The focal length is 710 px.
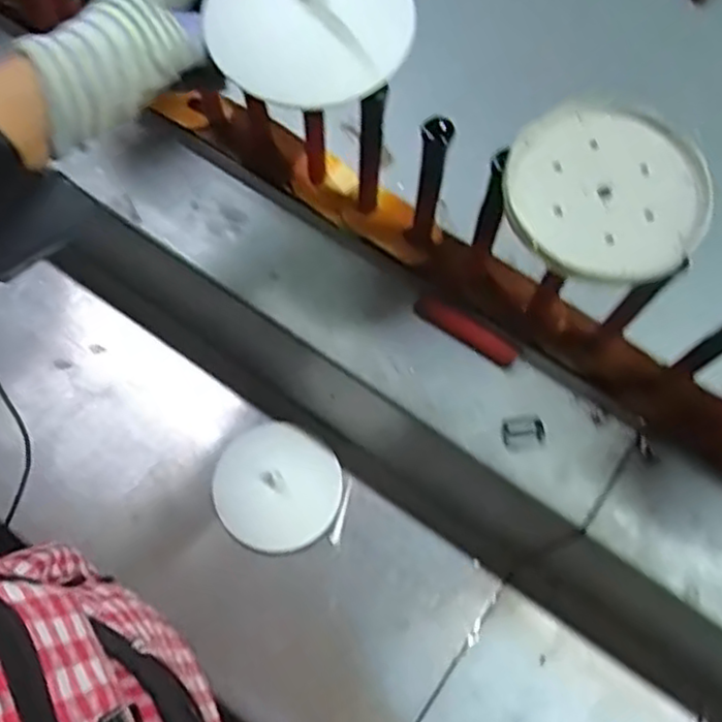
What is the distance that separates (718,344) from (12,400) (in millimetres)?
655

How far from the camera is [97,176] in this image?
2.010 feet

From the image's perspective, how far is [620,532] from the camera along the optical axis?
522mm

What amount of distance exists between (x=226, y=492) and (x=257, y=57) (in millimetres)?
396

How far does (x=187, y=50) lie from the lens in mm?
416

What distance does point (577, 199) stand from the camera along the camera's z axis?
1.319 ft

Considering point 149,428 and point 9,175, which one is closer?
point 9,175

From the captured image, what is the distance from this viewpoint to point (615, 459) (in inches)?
21.20

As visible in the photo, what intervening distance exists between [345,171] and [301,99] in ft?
0.534

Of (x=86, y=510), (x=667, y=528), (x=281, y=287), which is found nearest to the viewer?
(x=667, y=528)

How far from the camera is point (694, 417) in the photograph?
51.8cm

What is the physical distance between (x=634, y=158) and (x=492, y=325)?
186mm

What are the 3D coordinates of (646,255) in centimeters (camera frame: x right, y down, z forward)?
(15.4, -5.7, 38.8)

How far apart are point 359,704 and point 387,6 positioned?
571 mm

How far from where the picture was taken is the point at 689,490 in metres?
0.522

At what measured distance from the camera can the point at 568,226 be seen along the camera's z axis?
396 millimetres

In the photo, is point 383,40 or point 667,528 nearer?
point 383,40

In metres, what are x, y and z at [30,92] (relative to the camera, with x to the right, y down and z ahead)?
(-0.175, -0.142, 0.375)

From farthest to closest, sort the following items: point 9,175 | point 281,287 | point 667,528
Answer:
point 281,287
point 667,528
point 9,175

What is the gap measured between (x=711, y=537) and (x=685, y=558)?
24 millimetres

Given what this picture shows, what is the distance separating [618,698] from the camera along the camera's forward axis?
64.5cm

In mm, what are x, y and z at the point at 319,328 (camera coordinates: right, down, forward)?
(-34, -26, 578)

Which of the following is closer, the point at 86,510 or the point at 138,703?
the point at 138,703
